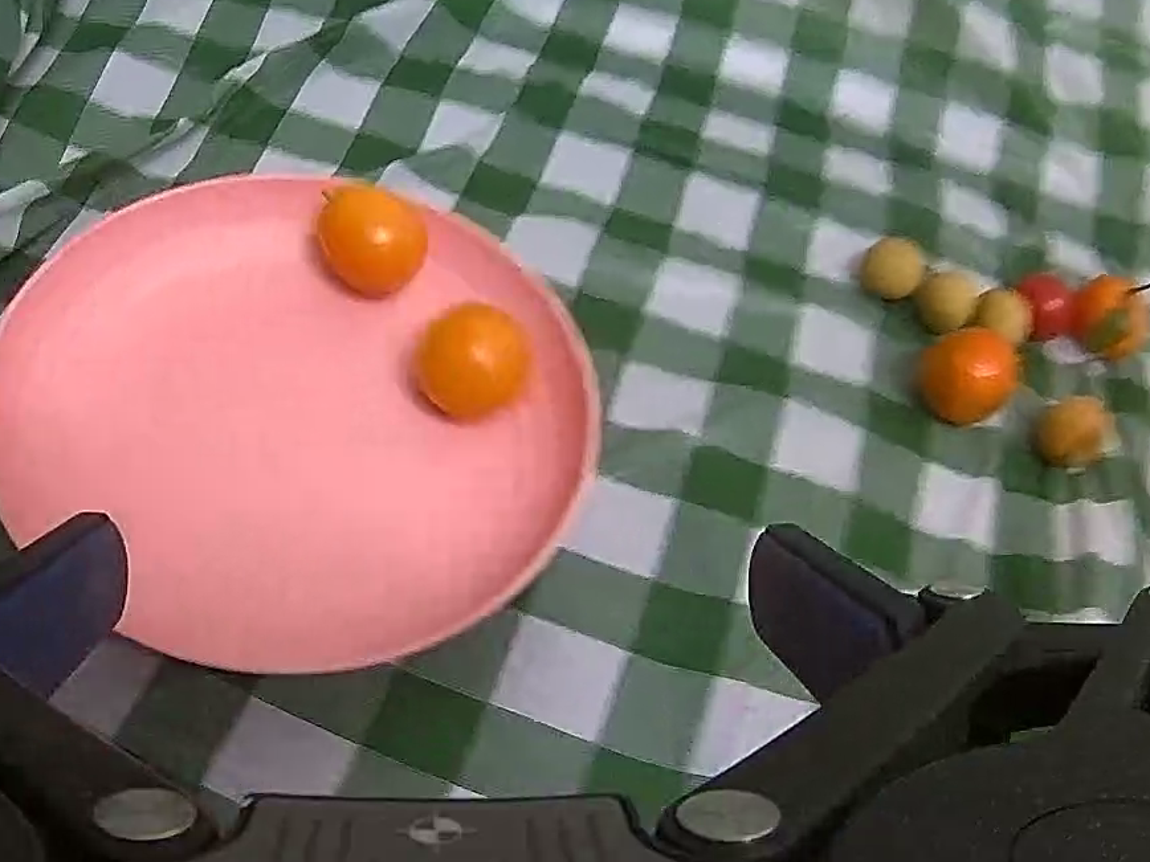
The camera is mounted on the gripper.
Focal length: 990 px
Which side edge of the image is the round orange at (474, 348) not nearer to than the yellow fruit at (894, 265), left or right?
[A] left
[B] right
[B]

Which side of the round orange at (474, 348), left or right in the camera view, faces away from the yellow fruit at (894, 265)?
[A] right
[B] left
[B]

